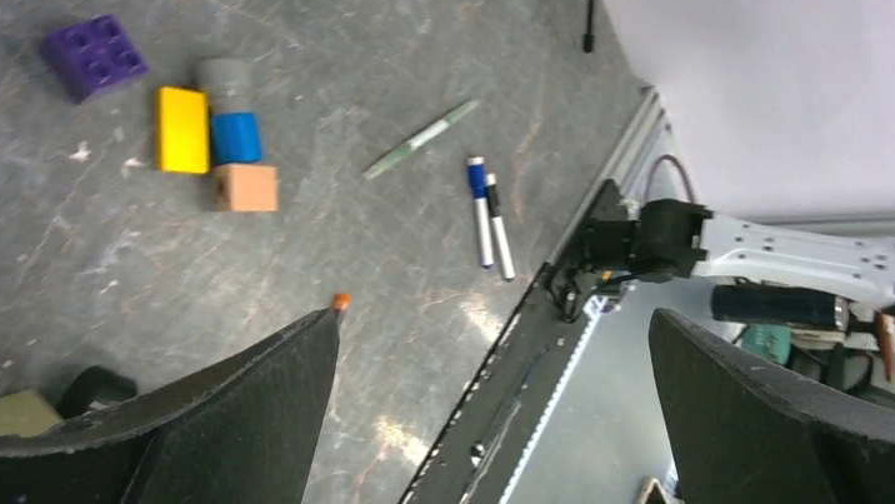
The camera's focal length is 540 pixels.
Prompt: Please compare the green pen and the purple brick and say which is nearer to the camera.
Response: The purple brick

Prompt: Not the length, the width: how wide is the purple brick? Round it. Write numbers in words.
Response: Four centimetres

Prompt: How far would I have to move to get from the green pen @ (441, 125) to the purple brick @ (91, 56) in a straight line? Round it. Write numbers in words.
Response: Twenty-seven centimetres

